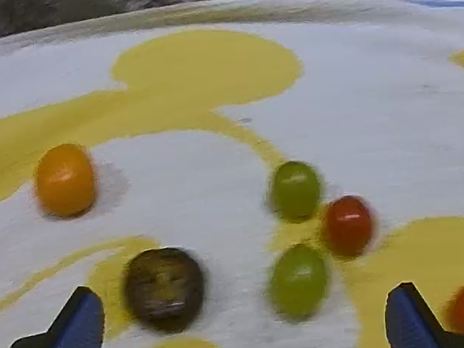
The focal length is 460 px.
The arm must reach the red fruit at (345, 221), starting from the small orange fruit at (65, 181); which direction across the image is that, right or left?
Right.

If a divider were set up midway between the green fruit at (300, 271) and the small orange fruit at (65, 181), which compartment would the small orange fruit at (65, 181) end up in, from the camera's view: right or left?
Left.

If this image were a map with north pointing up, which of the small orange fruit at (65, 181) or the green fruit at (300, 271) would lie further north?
The small orange fruit.

